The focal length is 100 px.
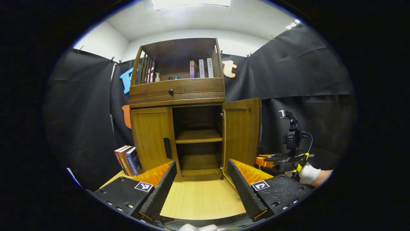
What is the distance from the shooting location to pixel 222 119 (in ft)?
1.765

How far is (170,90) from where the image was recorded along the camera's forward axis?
496 millimetres

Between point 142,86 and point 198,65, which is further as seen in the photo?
point 198,65

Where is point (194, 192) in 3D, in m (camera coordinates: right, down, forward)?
(-0.063, 0.542, 0.474)

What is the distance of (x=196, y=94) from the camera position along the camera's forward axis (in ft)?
1.713

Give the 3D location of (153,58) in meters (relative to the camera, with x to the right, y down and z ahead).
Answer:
(-0.466, -0.606, 0.721)

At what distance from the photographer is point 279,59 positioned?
61.6cm

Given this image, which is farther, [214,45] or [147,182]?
[214,45]

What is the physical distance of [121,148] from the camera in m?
0.563

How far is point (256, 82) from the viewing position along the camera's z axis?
1.092m

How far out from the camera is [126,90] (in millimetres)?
903

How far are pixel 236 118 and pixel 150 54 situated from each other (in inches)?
34.79

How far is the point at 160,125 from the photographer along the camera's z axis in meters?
0.527

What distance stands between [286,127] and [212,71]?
881mm

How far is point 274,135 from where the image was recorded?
0.870 meters

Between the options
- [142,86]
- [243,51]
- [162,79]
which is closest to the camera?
[142,86]

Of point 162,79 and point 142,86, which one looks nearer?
point 142,86

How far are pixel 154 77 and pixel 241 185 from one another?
1.064 metres

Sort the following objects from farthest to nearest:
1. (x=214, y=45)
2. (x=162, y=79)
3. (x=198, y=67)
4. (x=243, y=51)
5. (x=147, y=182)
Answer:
(x=243, y=51)
(x=162, y=79)
(x=198, y=67)
(x=214, y=45)
(x=147, y=182)

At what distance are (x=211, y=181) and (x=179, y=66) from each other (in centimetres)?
116.7

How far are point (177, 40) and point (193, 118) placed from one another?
76.8 cm

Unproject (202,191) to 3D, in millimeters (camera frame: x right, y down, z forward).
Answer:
(-10, 537, 487)

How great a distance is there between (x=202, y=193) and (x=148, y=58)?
1.226 metres
